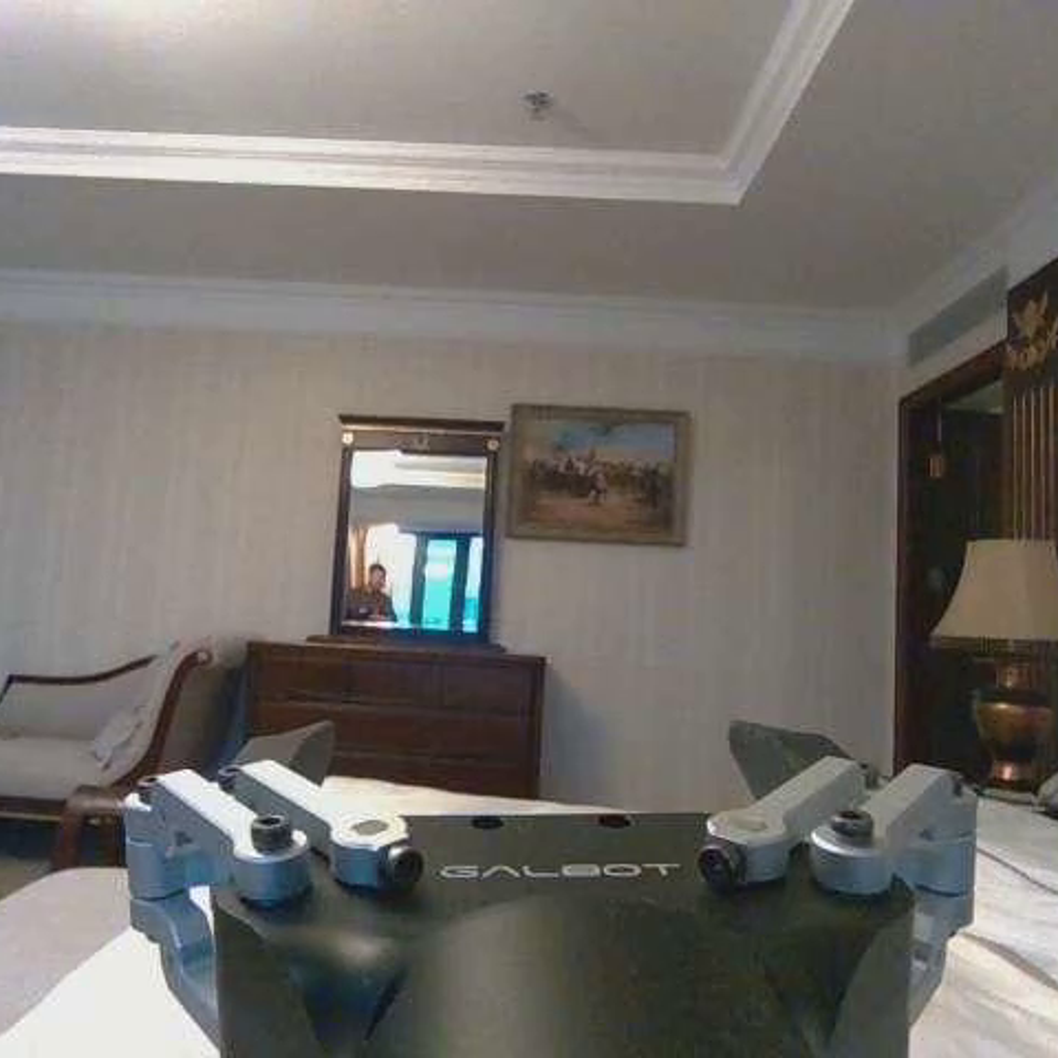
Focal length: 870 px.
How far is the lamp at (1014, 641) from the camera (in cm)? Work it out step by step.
Actual span ≈ 55.0 cm
Endpoints: (973, 541), (1049, 726)
Apparent span = √((1049 − 973)² + (726 − 541)²) = 200 px
Distance from the camera = focal length × actual span ÷ apparent span = 870 × 55.0 ÷ 200 = 239.2 cm
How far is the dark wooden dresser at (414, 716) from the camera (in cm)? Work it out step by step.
Actual span ≈ 109.6 cm
Endpoints: (250, 706), (541, 725)
Apparent span = √((541 − 250)² + (725 − 706)²) = 292 px
Distance from the camera = focal length × actual span ÷ apparent span = 870 × 109.6 ÷ 292 = 326.5 cm
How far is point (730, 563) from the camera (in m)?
3.777
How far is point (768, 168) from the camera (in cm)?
273.7
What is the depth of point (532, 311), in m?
3.896
